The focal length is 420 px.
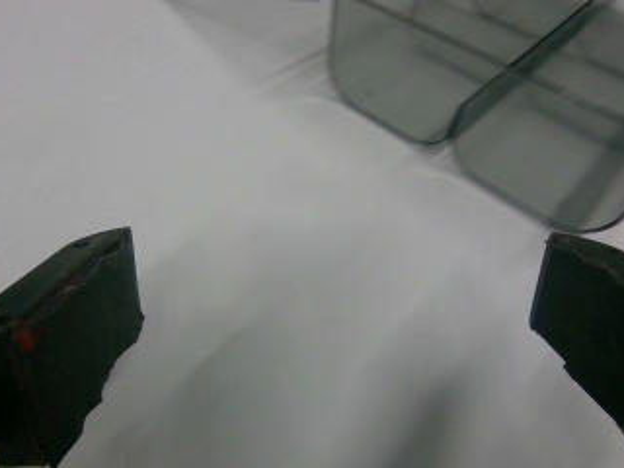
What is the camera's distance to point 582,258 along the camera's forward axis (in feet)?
0.262

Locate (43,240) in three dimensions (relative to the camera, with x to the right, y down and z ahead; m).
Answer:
(-0.089, 0.002, 0.136)

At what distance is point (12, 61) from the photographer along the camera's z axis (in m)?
0.192

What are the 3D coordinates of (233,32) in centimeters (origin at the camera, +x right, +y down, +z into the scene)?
(-4.1, -10.5, 21.7)

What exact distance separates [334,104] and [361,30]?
0.036 metres

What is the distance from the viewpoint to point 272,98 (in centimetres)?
18.7

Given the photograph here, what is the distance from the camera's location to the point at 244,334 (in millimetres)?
123

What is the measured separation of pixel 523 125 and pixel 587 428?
90 millimetres

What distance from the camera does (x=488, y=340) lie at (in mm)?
127

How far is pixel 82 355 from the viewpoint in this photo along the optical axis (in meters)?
0.068

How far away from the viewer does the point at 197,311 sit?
0.414ft

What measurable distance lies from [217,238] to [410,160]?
82 mm

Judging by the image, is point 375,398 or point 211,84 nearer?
point 375,398

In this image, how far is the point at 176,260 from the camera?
13.6cm

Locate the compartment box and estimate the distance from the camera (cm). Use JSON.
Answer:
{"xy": [517, 117], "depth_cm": 13.9}

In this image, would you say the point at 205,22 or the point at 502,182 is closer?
the point at 502,182

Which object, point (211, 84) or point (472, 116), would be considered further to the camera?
point (211, 84)
